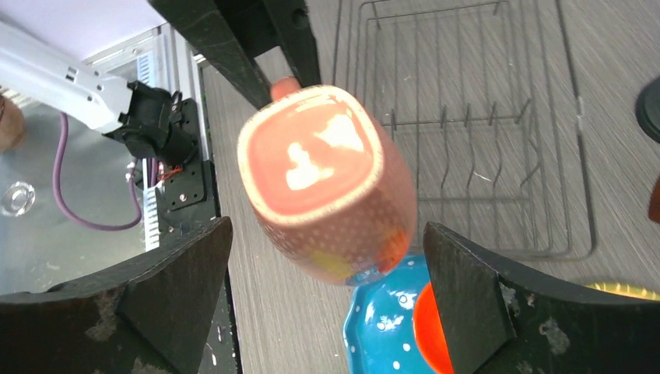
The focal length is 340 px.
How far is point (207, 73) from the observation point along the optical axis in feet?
2.03

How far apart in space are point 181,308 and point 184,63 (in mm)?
642

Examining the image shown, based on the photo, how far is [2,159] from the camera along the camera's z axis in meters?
0.68

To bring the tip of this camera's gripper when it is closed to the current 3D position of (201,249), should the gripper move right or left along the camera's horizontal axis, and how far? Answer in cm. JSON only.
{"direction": "left", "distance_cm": 4.3}

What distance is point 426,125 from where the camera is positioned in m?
0.48

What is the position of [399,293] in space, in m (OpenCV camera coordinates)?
(0.083, 0.129, 0.413)

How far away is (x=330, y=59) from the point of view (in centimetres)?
55.8

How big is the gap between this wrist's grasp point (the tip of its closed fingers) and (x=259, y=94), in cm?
8.3

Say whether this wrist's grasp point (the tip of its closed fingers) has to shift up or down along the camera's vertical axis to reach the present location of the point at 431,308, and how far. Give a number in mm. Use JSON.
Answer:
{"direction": "down", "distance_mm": 110}

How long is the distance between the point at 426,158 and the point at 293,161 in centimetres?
37.6

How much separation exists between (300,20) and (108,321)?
150 mm

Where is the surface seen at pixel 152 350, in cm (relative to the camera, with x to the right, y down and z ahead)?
(-4.6, 4.1, 8.5)

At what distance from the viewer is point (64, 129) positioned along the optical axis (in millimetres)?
467

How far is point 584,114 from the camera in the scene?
0.43m

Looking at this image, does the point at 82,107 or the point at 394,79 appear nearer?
the point at 82,107

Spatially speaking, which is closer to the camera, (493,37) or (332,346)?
(332,346)

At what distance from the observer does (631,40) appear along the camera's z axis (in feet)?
1.46

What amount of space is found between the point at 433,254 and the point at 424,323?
0.818 ft

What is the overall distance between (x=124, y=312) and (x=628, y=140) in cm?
53.7

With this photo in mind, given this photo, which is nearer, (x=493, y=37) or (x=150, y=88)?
(x=150, y=88)

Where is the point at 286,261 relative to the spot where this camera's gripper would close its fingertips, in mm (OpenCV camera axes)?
(-60, 85, 320)

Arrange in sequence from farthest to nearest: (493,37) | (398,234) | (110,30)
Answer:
1. (110,30)
2. (493,37)
3. (398,234)

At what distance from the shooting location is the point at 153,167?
22.34 inches

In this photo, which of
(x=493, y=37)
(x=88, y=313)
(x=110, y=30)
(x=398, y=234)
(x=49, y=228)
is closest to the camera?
(x=88, y=313)

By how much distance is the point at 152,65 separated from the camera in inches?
25.85

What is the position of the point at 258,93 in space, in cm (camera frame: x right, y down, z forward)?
(-4.0, -5.1, 18.1)

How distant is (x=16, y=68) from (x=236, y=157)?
10.75 inches
